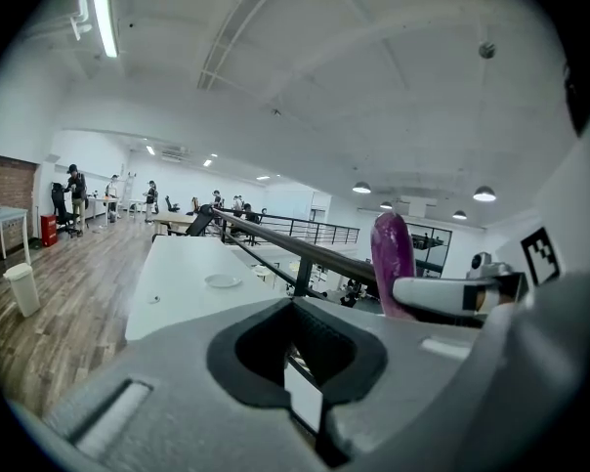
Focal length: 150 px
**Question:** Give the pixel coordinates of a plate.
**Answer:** (222, 281)

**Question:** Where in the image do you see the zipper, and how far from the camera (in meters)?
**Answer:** I'd need a view that shows the zipper, and this one doesn't.

